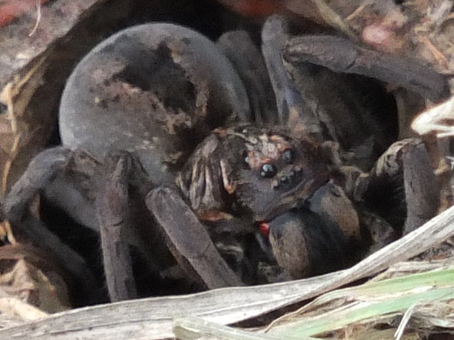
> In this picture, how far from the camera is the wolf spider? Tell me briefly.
Roughly 0.088 m.
